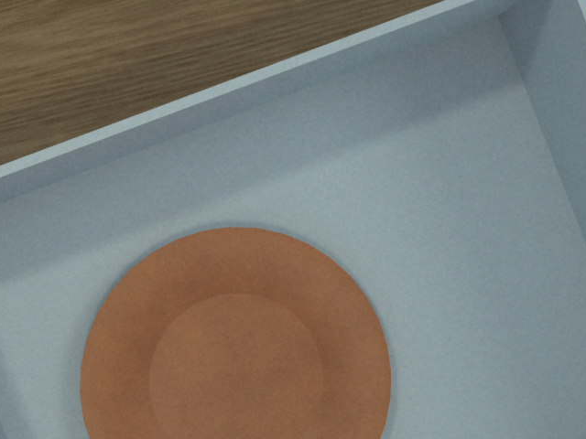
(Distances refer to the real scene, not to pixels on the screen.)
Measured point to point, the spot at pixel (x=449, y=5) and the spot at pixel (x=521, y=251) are 19.3cm apart.
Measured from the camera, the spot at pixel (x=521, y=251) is 68.0cm away.
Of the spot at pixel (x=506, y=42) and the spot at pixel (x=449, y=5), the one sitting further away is the spot at pixel (x=506, y=42).
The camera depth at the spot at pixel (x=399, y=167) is 67.2cm.
